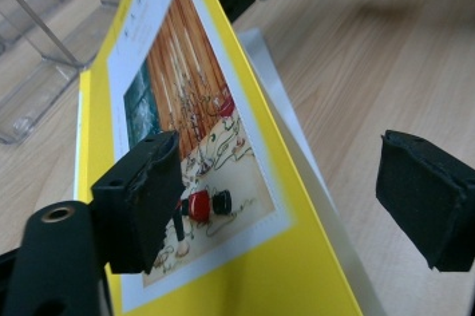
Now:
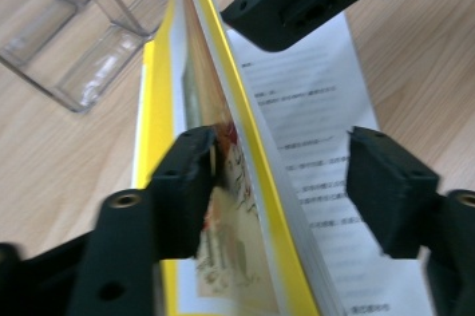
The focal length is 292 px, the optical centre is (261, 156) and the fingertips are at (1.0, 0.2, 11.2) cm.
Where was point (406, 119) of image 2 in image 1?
[321, 116]
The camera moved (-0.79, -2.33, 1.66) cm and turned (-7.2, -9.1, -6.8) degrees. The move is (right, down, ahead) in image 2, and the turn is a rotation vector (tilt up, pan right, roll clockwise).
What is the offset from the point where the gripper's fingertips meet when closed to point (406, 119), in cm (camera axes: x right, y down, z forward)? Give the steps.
Same point in image 1: (321, 116)
Lens distortion: small
With the camera's turn undone = (321, 116) rotated by (7.2, 9.1, 6.8) degrees = (381, 86)
Shift in y = 86 - 119 = -33 px
Pixels from centre = 86 - 156 = -70 px
Depth = (focal length × move down - pixels from centre × move ahead) / shift = (292 × (-2.33) - (-70) × 1.66) / (-33) = (-680.36 - (-116.2)) / (-33) = -564.16 / (-33) = 17.1 cm
Right of the camera = (x - centre x) × depth / focal length = (406 - 261) × 17.1 / 292 = 8.5 cm
Down from the camera = (y - centre y) × depth / focal length = (119 - 156) × 17.1 / 292 = -2.2 cm
From the fingertips = (right, down, depth) - fingertips = (8.5, -2.2, 17.1) - (1.0, 0.2, 11.2) = (7.5, -2.4, 5.9) cm
Would closing now pinch that exact spot? no
